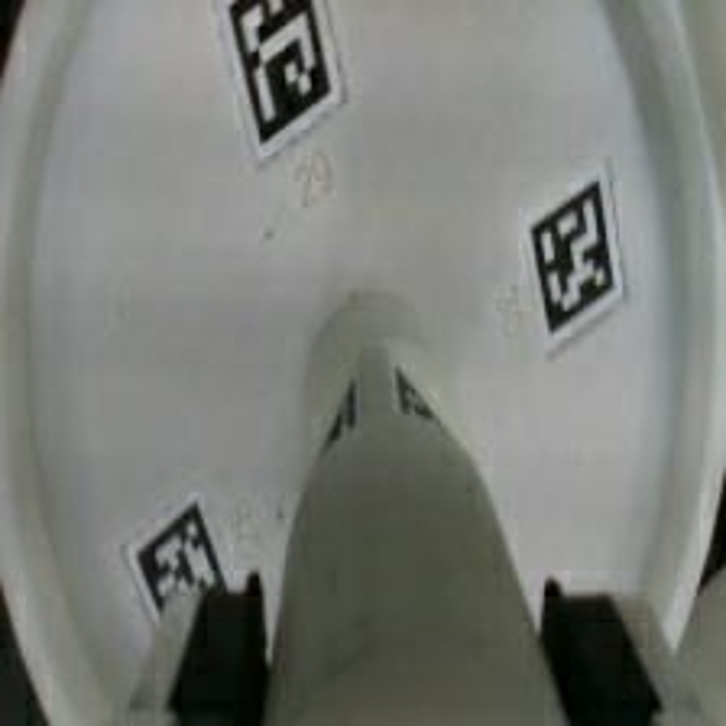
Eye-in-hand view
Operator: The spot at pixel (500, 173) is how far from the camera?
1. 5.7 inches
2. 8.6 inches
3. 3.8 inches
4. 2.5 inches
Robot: 1
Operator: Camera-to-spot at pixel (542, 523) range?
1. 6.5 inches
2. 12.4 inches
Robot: 1
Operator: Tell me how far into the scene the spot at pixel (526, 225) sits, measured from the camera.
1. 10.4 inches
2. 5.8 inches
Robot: 2
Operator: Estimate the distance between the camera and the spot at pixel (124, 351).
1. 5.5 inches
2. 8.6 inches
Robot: 1
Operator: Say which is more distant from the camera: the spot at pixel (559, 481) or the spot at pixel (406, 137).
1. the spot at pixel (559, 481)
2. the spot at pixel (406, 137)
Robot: 1
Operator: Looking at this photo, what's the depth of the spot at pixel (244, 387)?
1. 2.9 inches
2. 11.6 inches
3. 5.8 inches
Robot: 3
